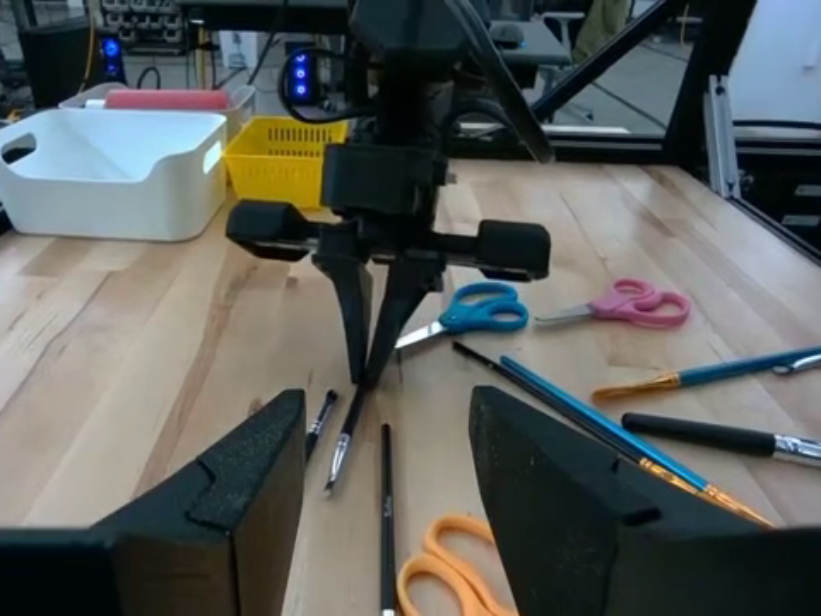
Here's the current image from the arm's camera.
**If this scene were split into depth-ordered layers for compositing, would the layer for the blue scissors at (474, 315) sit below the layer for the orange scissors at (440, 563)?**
yes

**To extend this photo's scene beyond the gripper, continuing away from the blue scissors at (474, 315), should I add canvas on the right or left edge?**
left

